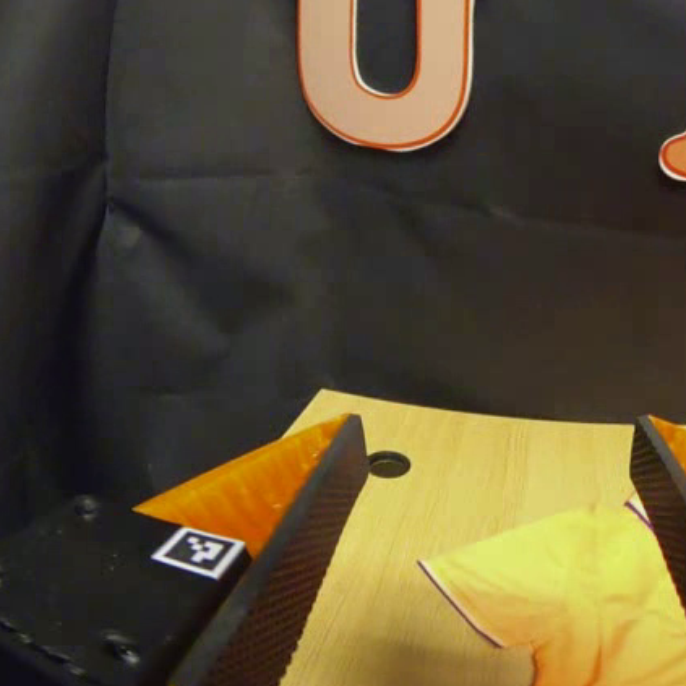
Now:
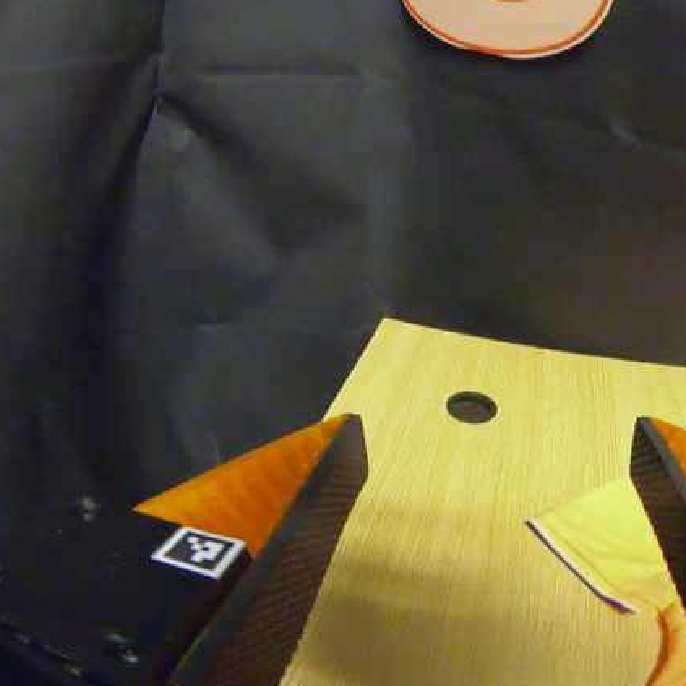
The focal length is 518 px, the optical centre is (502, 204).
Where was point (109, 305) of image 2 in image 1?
[84, 376]
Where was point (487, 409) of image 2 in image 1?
[402, 466]
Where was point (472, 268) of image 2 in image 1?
[389, 341]
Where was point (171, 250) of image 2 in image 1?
[132, 330]
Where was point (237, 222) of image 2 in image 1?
[185, 306]
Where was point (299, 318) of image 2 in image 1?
[246, 389]
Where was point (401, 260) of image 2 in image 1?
[329, 338]
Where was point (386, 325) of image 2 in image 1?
[322, 394]
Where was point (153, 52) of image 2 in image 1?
[99, 162]
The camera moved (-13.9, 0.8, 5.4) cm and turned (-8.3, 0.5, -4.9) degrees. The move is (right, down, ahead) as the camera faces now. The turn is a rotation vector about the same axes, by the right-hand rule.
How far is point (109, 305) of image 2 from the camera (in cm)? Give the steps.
In image 1: (84, 376)
Lens distortion: too large to triangulate
Estimated depth ≈ 50.4 cm
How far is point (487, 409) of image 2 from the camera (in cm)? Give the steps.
In image 1: (402, 466)
Lens distortion: too large to triangulate
Estimated depth ≈ 52.5 cm
